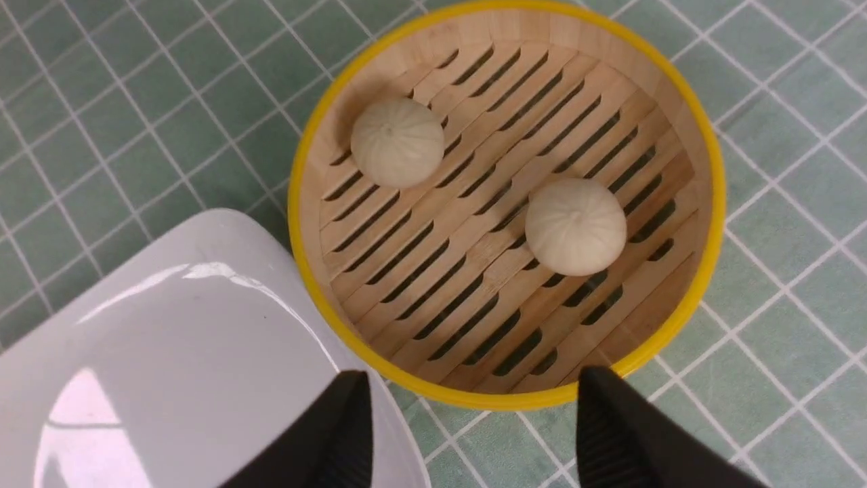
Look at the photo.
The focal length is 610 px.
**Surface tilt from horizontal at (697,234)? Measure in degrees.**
59°

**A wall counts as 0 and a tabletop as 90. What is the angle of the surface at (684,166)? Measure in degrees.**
38°

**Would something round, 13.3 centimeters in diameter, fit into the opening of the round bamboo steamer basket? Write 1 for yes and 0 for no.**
1

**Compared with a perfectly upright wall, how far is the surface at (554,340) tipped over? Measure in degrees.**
78°

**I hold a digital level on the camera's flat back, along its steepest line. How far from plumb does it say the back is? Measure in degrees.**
69°

